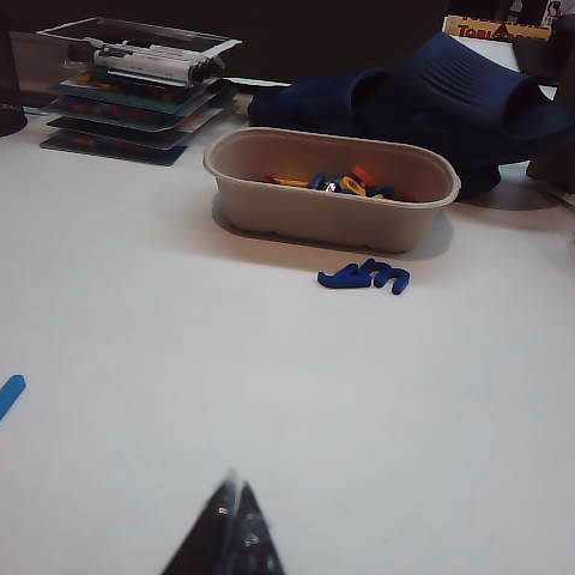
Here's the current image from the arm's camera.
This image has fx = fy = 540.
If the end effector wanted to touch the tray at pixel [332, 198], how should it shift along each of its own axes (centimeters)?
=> Move 3.5 cm right, 6.2 cm down and 28.8 cm forward.
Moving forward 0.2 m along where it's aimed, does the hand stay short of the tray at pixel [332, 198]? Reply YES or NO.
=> YES
